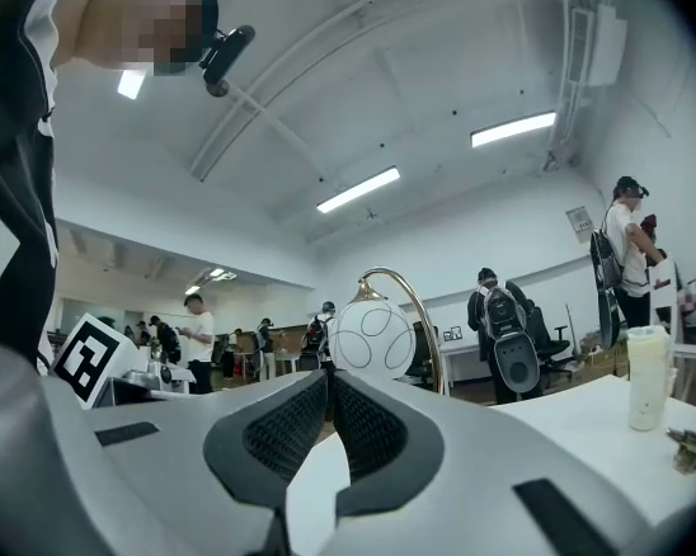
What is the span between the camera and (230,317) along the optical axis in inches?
217.33

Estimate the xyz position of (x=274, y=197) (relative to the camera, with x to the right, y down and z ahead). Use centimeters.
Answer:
(-120.4, -135.1, 291.2)

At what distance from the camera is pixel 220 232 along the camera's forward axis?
235.1 cm

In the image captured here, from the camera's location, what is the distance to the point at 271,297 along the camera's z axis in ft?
15.721

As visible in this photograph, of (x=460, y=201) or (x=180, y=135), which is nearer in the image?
(x=180, y=135)

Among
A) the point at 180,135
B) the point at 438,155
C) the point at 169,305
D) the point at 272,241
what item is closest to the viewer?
the point at 180,135

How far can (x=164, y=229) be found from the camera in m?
1.671

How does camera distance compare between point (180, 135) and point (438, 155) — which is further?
point (438, 155)

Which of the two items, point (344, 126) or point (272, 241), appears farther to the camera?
point (272, 241)

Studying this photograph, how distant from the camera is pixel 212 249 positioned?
2223 millimetres

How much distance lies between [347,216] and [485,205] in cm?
240.8

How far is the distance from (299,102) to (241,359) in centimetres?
587.7

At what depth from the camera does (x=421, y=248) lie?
3.195 meters

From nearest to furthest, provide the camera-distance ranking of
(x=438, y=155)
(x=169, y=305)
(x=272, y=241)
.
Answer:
(x=438, y=155), (x=272, y=241), (x=169, y=305)

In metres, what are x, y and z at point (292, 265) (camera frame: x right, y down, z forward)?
(-1.042, -0.226, 3.519)

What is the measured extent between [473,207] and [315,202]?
2.657 m

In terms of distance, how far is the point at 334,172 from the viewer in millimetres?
2470

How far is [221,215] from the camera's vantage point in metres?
2.401

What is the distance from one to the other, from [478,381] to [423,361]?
36.08 inches

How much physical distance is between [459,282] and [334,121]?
2836mm

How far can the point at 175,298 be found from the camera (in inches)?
193.34

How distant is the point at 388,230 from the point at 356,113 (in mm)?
2101

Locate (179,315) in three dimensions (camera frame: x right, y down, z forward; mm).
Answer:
(-5481, 1265, 4914)
